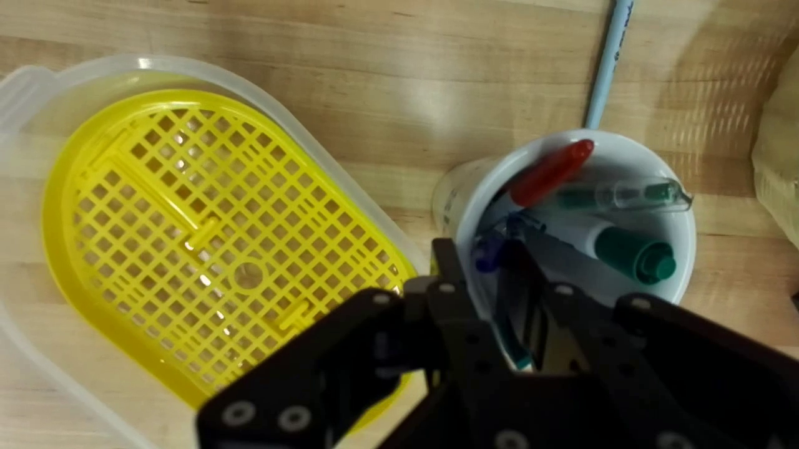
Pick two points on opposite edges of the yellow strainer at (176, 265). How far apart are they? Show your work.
Actual size ≈ 16.0 cm
Edges: (103, 333), (302, 149)
Apparent size = √((302 − 103)² + (333 − 149)²) = 271 px
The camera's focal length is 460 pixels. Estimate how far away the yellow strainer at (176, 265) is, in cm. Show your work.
Depth = focal length × actual size ÷ apparent size = 460 × 16.0 ÷ 271 = 27.2 cm
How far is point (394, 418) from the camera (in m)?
0.299
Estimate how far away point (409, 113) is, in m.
0.284
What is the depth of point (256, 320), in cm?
28.4
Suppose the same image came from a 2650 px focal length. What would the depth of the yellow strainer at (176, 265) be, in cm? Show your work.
Depth = focal length × actual size ÷ apparent size = 2650 × 16.0 ÷ 271 = 156.5 cm
